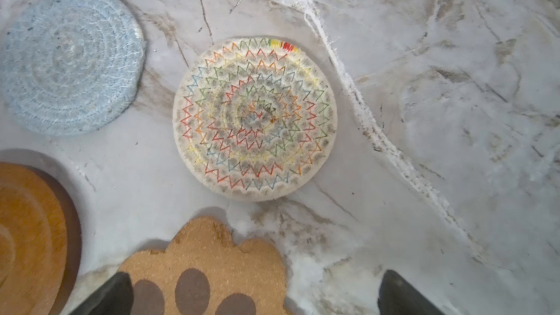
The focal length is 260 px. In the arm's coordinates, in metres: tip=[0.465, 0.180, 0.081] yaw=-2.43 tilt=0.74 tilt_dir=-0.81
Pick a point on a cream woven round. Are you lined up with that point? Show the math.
Cream woven round: at (253, 118)
Spot straight below the gripper: (257, 259)
Error right in the picture ≈ -0.002 m
Error up in the picture ≈ 0.081 m
Picture right, in the arm's axes = (cos(yaw), sin(yaw)) = (cos(-2.43), sin(-2.43)) = (-0.757, -0.653)
Picture up, in the arm's axes = (-sin(yaw), cos(yaw)) = (0.653, -0.757)
Move = error right × picture right + error up × picture up = -0.002 × (-0.757, -0.653) + 0.081 × (0.653, -0.757) = (0.054, -0.060) m
Goal = tip + move = (0.465, 0.180) + (0.054, -0.060) = (0.519, 0.120) m
Length of the move = √(0.054² + (-0.060)²) = 0.081 m
Lined up (within 0.02 m)? 0.081 ≥ 0.02, so no
